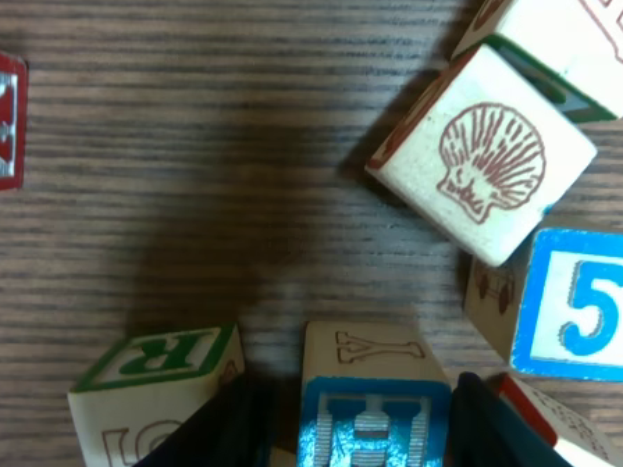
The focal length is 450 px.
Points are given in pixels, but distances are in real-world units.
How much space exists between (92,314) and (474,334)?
100 millimetres

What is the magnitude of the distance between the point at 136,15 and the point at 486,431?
11.2 cm

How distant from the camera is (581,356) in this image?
8.6 centimetres

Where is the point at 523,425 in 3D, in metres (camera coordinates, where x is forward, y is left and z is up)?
(0.067, -0.033, -0.030)

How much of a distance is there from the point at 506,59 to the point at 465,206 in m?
0.029

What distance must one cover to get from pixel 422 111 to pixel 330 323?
5.8cm

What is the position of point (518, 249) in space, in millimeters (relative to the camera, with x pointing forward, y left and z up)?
(88, -42, -3)

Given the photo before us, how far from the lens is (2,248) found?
0.117 metres

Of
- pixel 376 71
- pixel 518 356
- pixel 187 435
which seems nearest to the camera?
pixel 187 435

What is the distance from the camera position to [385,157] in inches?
3.39

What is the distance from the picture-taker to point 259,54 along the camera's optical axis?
0.353ft

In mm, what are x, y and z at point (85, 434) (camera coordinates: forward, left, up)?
(91, 44, -40)

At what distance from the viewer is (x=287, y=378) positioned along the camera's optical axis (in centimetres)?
12.1

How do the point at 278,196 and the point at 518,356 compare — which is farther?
the point at 278,196

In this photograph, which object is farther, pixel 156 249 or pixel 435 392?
pixel 156 249

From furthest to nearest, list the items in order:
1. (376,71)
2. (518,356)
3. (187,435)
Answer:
1. (376,71)
2. (518,356)
3. (187,435)

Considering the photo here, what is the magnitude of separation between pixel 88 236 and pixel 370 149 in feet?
0.241

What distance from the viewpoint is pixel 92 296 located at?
4.68 inches

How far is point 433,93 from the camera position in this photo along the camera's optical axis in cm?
9.0

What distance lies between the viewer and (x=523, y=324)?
8.5 cm

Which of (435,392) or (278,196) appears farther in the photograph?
(278,196)

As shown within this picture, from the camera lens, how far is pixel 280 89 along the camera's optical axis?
0.357ft
